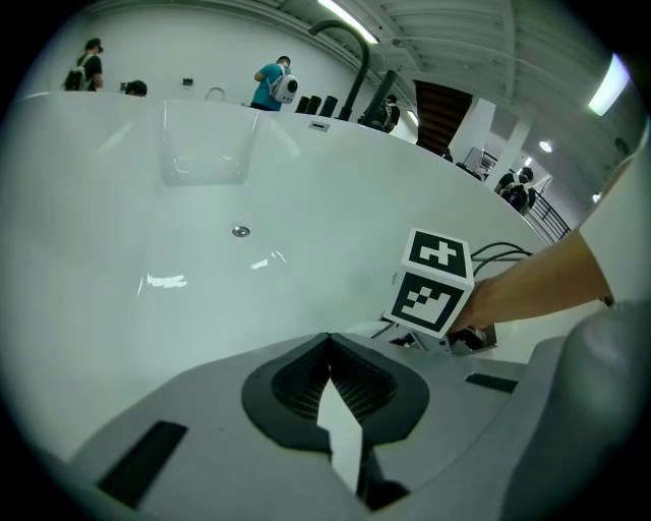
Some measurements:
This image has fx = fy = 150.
- larger camera distance the tub floor seen at column 240, row 232 or the point at column 321, row 216: tub floor seen at column 240, row 232
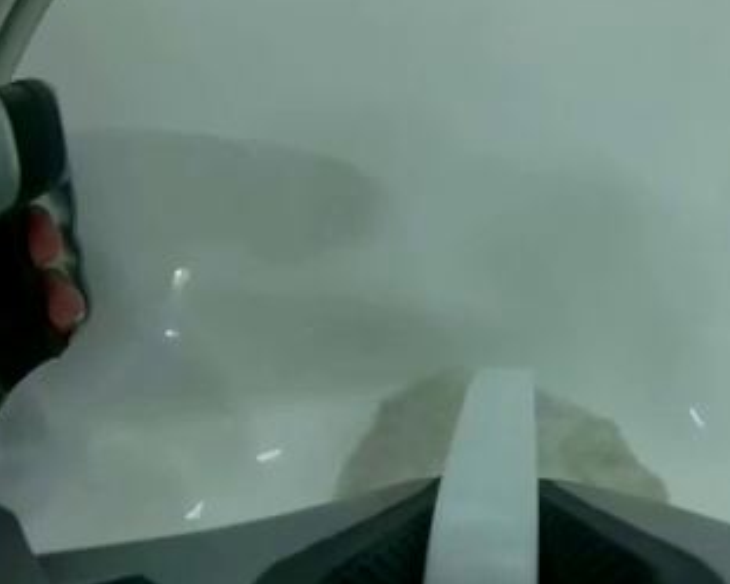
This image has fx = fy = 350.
- larger camera distance the point at column 248, row 262 or the point at column 446, row 95: point at column 248, row 262
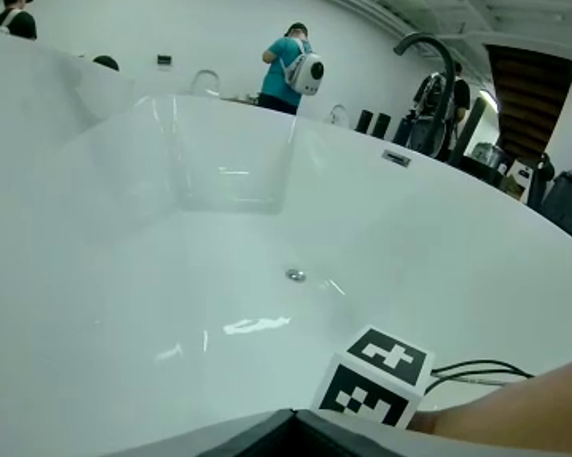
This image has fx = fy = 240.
- larger camera distance the point at column 266, row 292 or the point at column 383, row 360: point at column 266, row 292
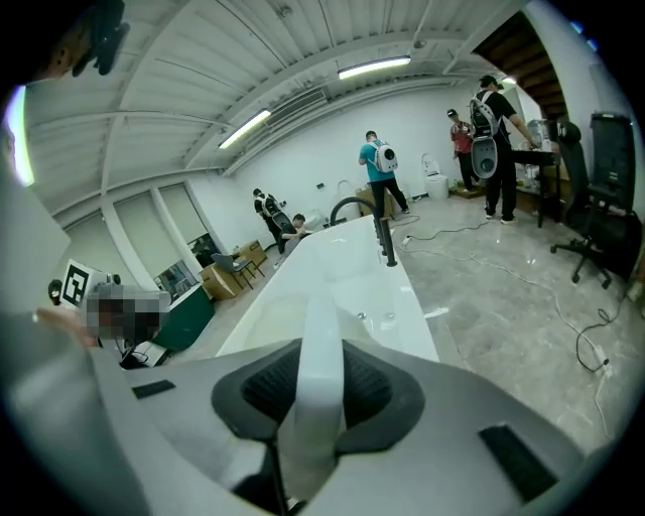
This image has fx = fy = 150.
- larger camera distance the point at column 213, row 327 or the point at column 220, row 308: point at column 220, row 308
